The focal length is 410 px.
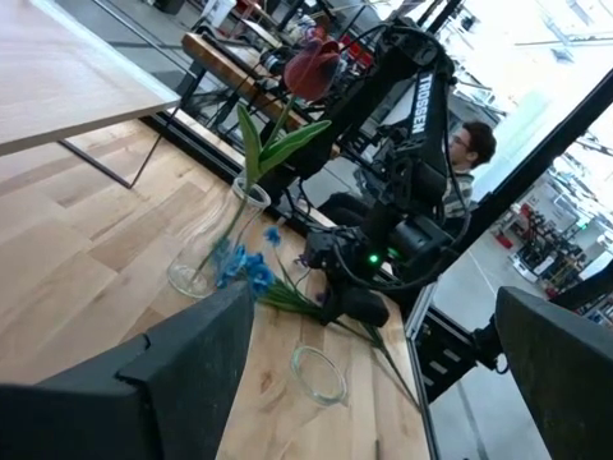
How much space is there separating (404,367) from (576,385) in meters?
0.67

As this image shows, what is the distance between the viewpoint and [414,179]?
53.3cm

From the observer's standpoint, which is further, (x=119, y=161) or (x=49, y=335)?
(x=119, y=161)

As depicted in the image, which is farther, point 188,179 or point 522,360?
point 188,179

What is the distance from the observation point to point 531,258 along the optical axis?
4151mm

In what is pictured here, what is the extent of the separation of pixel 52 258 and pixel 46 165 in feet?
0.55

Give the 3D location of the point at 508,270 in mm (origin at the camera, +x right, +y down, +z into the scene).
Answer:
(2164, 431, 4230)

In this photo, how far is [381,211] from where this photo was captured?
0.56 meters

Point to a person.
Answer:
(474, 143)

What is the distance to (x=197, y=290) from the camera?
522 mm

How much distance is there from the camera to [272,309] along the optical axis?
592 mm

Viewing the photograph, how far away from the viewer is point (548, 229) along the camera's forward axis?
410.0 cm

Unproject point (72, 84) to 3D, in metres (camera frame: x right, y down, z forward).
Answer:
(-0.214, -0.133, 0.397)

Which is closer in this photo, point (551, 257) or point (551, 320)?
point (551, 320)

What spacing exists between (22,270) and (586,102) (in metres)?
0.84

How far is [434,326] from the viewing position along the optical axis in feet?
2.98

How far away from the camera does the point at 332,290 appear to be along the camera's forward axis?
1.981ft

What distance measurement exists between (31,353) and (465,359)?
0.84 m
